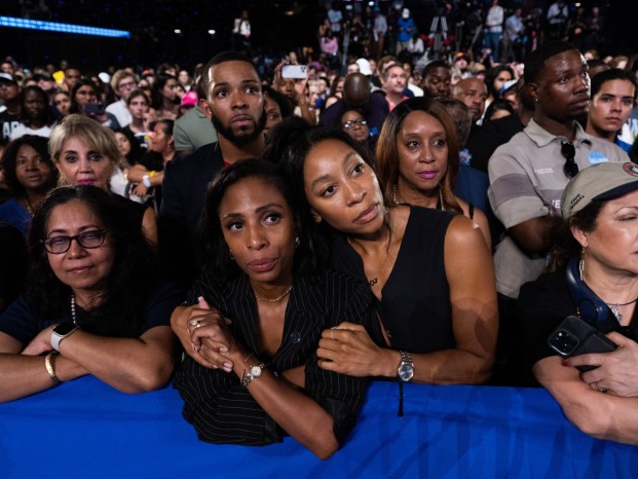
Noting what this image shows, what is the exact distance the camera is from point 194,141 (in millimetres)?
4246

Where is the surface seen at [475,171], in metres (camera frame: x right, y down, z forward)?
(0.86, -0.38, 2.85)

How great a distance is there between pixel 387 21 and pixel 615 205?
16.9 meters

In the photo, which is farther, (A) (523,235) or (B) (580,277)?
(A) (523,235)

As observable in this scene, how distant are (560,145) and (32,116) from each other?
5.13 metres

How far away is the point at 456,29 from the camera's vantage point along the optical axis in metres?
16.7

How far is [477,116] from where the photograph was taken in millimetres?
5103

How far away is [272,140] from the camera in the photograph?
81.2 inches

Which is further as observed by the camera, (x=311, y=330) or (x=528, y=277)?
(x=528, y=277)

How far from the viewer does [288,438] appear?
1.49 m

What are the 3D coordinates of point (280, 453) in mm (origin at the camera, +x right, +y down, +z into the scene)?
(-109, 614, 1485)

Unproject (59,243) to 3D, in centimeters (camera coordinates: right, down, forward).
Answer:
(-92, 1, 183)

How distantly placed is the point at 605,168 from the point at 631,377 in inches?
28.6

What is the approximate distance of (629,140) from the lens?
4493mm

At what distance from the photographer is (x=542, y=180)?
8.06 feet

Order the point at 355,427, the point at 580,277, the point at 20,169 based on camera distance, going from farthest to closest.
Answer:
the point at 20,169
the point at 580,277
the point at 355,427

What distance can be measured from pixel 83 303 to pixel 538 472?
1.61 meters

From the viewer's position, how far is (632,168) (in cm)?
172

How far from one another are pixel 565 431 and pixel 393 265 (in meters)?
0.72

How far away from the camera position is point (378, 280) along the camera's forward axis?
6.04 ft

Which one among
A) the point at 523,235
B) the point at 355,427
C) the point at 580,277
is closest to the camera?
the point at 355,427

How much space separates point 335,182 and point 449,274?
498mm

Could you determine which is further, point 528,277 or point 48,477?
point 528,277
